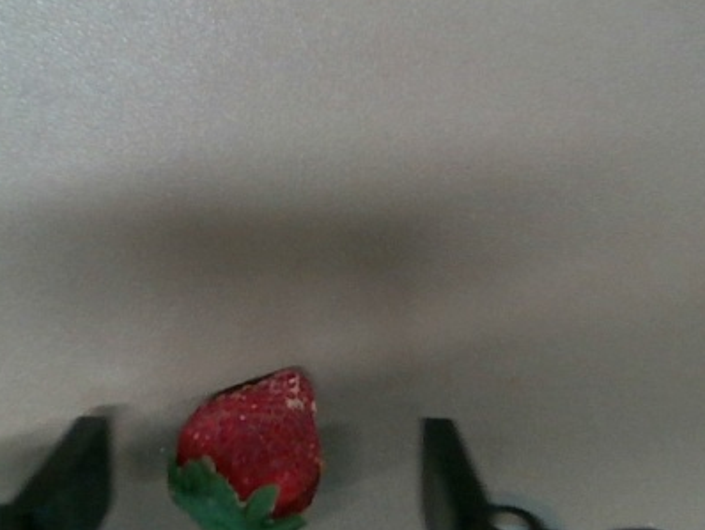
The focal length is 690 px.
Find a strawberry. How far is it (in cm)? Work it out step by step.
Location: (245, 470)
Endpoints: (171, 469), (319, 452)
Size in pixels = √((319 - 171)² + (469 - 452)²) = 149 px
True size ≈ 3.2 cm
Depth = focal length · true size / size in pixels = 690 · 3.2 / 149 = 14.8 cm
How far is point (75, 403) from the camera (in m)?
0.151
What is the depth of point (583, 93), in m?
0.165
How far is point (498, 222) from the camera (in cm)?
16.5
